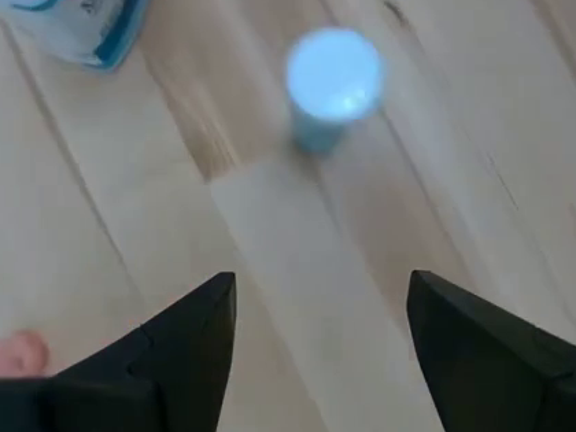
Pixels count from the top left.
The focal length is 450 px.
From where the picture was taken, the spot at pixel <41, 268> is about 0.18 metres away.
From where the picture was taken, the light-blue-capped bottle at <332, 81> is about 0.12 metres away.
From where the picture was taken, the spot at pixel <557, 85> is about 0.19 metres away.
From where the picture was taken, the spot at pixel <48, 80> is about 0.18 metres away.
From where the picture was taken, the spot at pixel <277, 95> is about 0.18 metres away.
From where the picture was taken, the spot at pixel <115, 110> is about 0.18 metres away.
